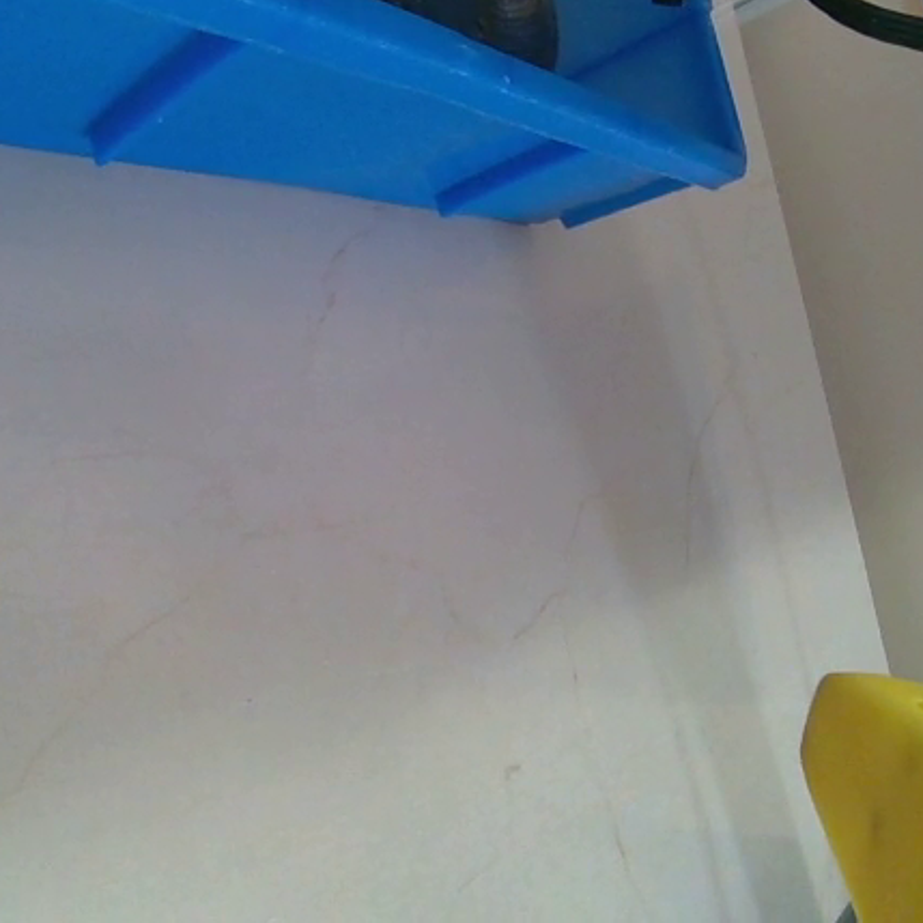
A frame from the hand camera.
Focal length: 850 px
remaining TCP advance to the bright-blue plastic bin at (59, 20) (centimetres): 11
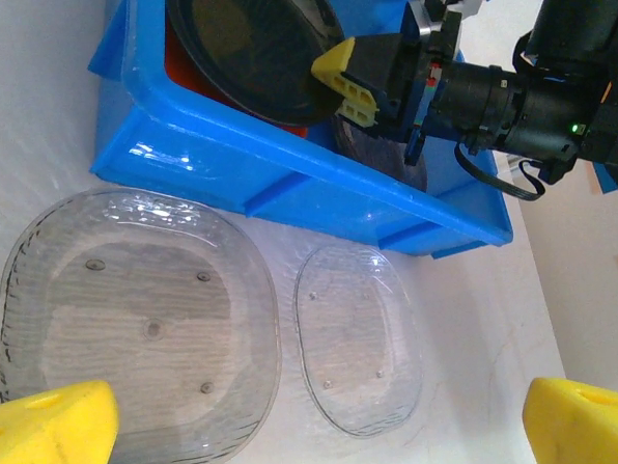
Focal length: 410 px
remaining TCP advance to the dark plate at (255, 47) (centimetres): 25
